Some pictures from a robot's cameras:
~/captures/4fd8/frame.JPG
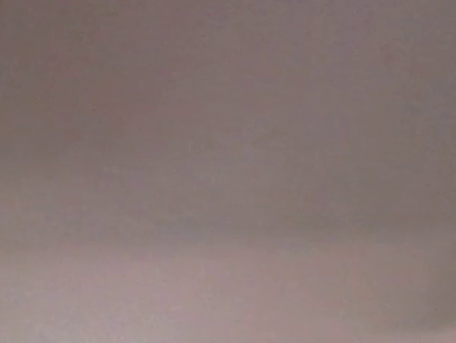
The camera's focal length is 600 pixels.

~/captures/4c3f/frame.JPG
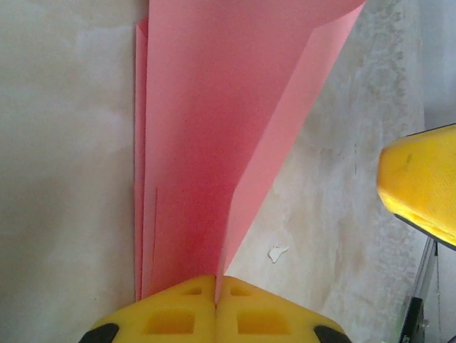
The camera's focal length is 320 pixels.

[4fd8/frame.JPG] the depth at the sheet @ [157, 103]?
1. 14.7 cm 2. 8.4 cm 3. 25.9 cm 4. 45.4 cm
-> 2. 8.4 cm
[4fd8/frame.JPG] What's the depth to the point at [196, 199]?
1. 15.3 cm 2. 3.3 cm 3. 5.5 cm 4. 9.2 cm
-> 4. 9.2 cm
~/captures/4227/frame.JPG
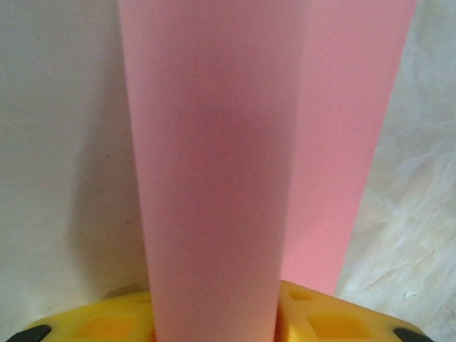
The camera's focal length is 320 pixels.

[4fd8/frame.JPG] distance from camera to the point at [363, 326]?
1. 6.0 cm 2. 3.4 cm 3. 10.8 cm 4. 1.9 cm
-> 3. 10.8 cm
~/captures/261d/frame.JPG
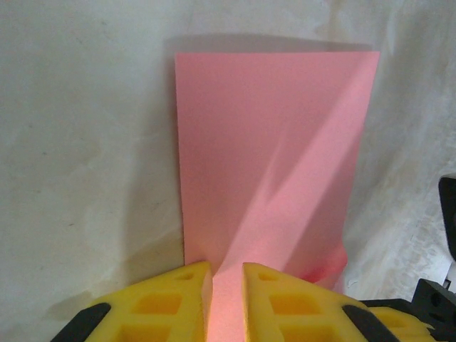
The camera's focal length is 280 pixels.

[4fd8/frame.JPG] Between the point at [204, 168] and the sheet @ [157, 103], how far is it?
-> 1.3 cm.
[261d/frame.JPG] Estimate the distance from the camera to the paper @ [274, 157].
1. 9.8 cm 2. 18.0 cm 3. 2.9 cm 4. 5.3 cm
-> 1. 9.8 cm
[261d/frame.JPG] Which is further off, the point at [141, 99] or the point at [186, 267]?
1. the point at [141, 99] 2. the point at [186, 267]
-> 2. the point at [186, 267]
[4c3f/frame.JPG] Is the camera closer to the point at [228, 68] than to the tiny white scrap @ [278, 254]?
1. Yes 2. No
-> 1. Yes
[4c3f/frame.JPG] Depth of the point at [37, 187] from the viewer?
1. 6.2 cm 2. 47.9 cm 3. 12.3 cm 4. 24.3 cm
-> 1. 6.2 cm
